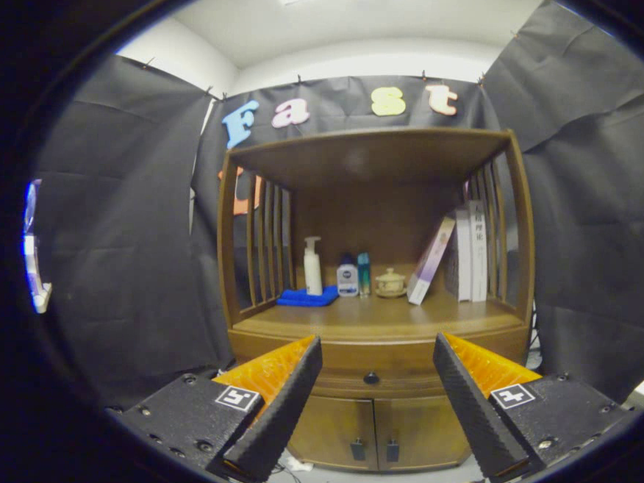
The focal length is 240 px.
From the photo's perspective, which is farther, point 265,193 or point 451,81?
point 451,81

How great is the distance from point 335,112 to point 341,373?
1.417 meters

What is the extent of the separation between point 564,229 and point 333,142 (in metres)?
0.882

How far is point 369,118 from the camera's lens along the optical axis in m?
1.157

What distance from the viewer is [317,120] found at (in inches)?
47.64

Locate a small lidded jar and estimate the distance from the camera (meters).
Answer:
[390,283], 0.602 meters

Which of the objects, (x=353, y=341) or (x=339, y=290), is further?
(x=339, y=290)

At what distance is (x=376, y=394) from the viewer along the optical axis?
12.42 inches

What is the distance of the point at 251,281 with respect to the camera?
52.0cm

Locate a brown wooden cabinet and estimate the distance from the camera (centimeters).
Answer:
(376, 387), 32.1 centimeters

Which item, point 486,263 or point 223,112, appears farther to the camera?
point 223,112

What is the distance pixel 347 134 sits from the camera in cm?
38.1

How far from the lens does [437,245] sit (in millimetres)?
497

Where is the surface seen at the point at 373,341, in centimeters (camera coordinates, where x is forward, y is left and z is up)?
(33.3, -7.4, -18.0)

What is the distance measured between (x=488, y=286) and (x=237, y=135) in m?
1.535

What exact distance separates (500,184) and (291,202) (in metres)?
0.592

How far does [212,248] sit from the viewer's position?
123.6 centimetres

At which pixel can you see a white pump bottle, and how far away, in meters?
(313, 266), 0.659 meters

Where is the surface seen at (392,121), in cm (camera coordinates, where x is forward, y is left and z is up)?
(112.8, -35.4, 78.1)

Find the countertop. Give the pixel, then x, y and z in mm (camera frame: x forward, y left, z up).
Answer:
(376, 314), at (474, -111, -179)

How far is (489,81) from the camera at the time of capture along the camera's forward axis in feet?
2.743

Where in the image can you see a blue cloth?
(306,299)
